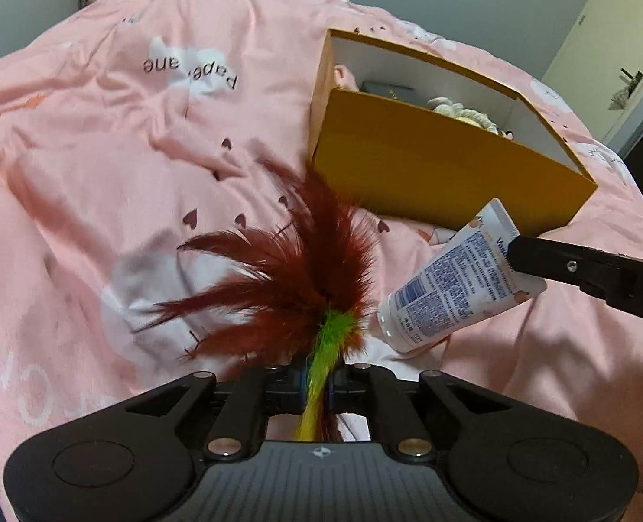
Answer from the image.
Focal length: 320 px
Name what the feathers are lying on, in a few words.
Pink patterned bedding

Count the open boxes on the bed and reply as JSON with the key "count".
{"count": 1}

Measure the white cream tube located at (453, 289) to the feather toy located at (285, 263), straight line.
Estimated: 0.090m.

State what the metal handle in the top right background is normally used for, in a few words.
Opening a door

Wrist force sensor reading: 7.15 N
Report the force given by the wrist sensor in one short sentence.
The wrist sensor reads 7.15 N.

